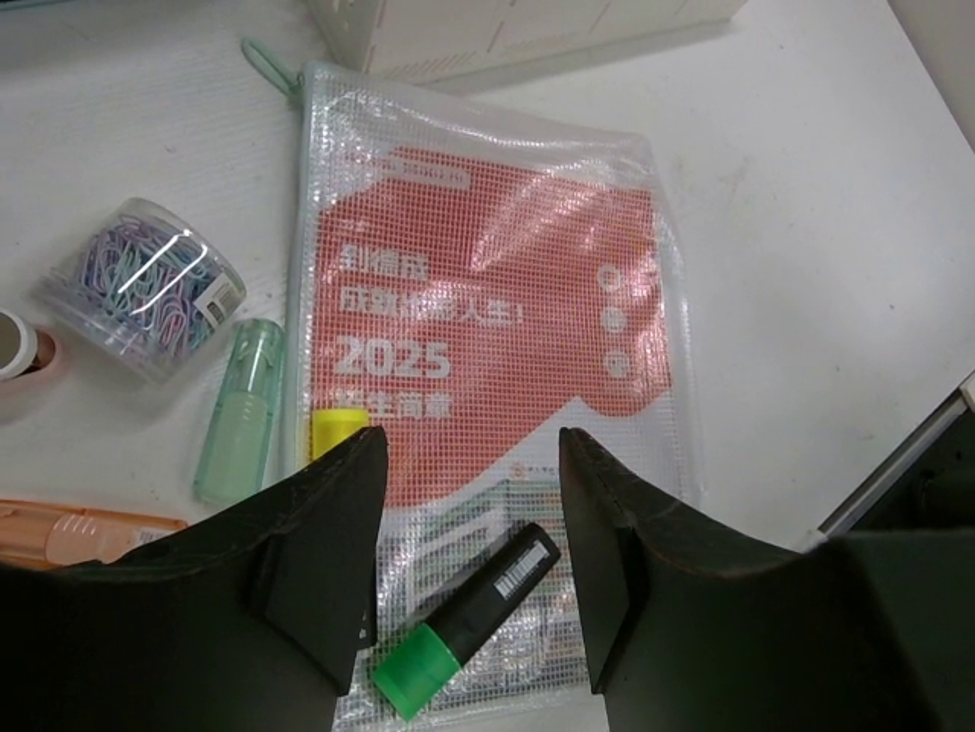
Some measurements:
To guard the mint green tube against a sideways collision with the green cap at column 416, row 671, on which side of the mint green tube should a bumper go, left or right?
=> right
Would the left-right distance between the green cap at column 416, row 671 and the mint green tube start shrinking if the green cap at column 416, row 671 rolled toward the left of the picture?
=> yes
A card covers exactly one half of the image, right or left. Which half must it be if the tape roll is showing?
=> right
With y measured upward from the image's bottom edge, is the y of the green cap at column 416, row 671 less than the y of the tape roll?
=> yes
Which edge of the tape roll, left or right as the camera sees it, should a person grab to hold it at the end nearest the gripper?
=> right
